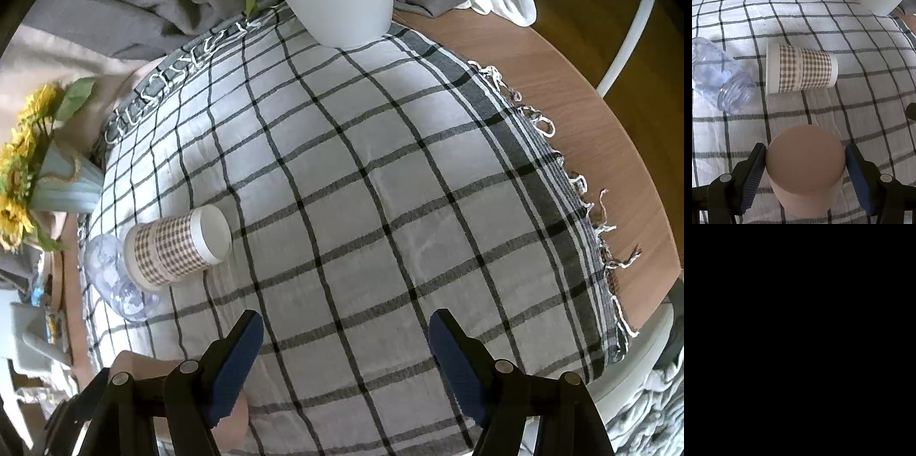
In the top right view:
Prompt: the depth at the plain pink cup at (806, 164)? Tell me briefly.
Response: 100 millimetres.

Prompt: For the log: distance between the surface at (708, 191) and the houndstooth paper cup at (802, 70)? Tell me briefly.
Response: Estimated: 167 millimetres.

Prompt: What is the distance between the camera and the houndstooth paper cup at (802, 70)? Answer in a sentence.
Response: It's about 197 millimetres away.

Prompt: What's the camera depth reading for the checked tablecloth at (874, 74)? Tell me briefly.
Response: 275 millimetres.

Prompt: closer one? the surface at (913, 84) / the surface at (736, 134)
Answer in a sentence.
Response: The surface at (736, 134) is closest.

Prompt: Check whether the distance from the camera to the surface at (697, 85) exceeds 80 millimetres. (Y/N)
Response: Y.

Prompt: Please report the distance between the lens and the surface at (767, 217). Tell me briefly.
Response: 185 millimetres, roughly.

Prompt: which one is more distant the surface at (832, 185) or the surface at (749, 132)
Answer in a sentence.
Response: The surface at (749, 132), it's more distant.

